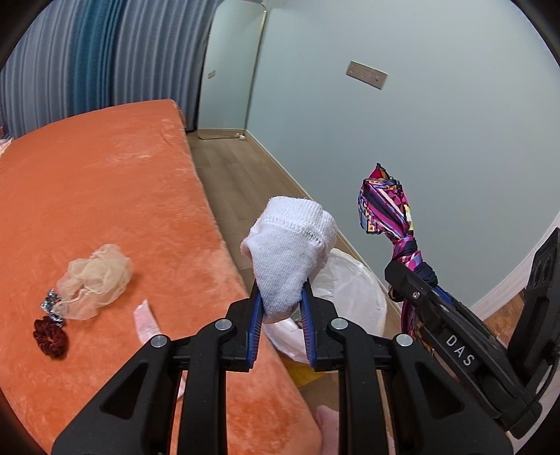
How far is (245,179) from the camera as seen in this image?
1.489 meters

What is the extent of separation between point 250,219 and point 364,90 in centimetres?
94.6

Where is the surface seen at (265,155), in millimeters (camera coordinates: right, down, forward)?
(-127, -604, 1742)

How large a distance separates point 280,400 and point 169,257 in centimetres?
32.1

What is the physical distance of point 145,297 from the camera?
30.4cm

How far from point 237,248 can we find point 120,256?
0.772 m

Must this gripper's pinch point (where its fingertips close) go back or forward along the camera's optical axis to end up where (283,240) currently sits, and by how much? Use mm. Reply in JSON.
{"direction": "back", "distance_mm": 25}

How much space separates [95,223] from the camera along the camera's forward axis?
1.202 ft

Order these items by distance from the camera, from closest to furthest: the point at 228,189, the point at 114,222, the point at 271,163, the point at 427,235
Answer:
the point at 114,222 < the point at 427,235 < the point at 228,189 < the point at 271,163

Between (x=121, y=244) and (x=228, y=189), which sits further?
(x=228, y=189)

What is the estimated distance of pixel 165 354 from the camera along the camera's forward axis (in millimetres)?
57

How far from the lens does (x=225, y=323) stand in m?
0.076

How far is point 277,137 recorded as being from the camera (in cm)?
157.7

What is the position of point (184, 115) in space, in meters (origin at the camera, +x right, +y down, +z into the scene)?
(-0.855, -0.998, 1.589)

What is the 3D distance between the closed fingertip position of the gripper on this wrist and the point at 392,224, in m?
0.107

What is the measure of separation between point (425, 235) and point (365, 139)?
1.765 feet

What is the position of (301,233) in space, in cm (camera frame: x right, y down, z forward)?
(1.0, 0.3, 10.7)

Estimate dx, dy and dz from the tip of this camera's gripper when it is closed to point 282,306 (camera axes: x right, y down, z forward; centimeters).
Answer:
(0.1, 0.5, -2.7)

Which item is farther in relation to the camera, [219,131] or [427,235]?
[219,131]

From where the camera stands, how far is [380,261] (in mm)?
1019

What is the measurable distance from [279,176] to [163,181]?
1151 millimetres

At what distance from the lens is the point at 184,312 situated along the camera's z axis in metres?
0.312

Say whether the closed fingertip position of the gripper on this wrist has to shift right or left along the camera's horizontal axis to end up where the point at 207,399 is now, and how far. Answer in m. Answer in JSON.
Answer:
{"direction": "left", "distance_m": 0.020}

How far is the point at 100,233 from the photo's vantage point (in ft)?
1.163

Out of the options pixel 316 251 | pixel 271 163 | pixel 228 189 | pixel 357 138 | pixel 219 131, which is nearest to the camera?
pixel 316 251

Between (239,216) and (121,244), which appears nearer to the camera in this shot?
(121,244)

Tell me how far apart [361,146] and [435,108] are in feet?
1.450
